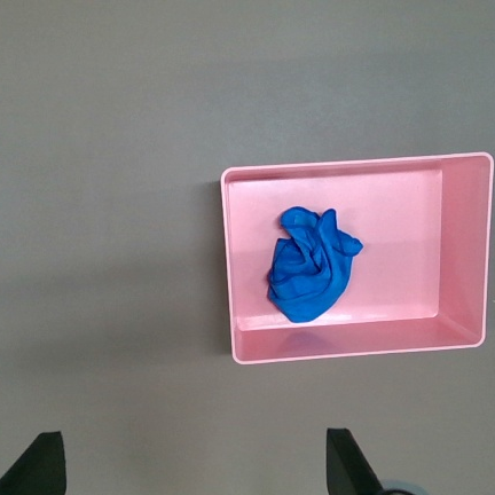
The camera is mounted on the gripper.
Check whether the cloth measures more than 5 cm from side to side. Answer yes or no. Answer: Yes
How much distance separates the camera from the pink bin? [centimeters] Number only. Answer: 61.8
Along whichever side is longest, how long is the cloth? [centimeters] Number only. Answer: 16.0
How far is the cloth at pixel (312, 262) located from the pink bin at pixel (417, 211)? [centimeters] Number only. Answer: 17.0
